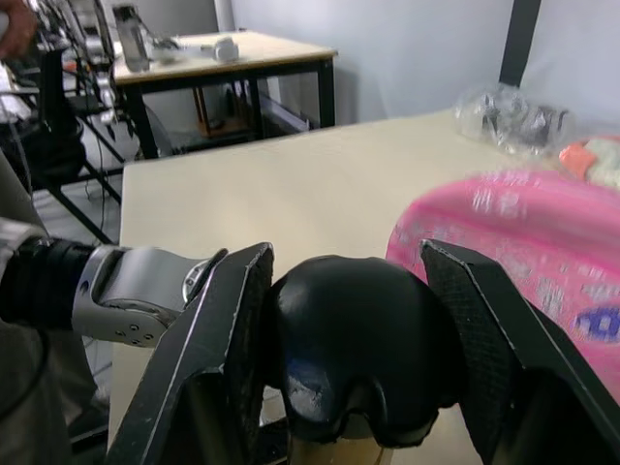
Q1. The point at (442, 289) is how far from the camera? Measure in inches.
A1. 3.3

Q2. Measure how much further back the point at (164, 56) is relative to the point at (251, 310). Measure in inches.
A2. 45.7

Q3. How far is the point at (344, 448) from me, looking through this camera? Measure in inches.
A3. 3.2

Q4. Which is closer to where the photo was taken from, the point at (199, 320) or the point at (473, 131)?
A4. point at (199, 320)

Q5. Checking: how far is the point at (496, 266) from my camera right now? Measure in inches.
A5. 2.9

